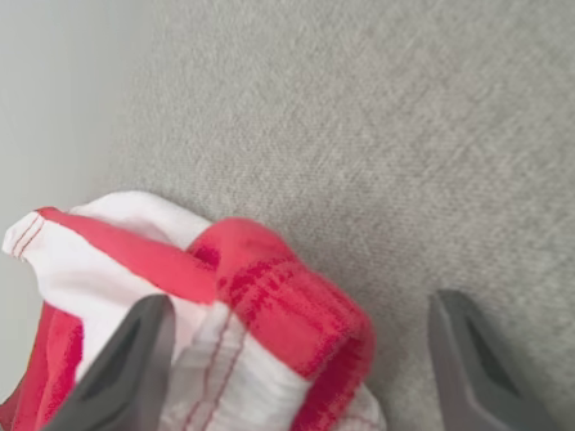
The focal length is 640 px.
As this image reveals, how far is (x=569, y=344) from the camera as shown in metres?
0.098

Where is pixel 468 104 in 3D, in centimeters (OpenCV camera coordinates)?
(3.6, -2.2, 12.7)

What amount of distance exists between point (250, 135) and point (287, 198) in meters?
0.043

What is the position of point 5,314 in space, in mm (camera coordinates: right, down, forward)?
(-357, 126, 800)

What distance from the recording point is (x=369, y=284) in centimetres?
14.6

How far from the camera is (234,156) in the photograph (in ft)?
0.775

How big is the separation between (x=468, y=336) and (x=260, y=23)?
0.165 metres

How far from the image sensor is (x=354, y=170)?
0.160 m

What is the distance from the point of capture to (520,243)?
110 mm

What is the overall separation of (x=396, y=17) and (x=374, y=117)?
24 millimetres

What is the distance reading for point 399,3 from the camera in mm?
156

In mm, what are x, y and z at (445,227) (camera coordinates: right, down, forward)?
(32, 2, 127)

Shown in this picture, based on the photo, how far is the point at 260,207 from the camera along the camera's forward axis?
0.684ft

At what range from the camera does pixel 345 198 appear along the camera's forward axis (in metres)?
0.162

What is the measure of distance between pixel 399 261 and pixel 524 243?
34 millimetres

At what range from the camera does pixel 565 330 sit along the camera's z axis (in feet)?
0.324
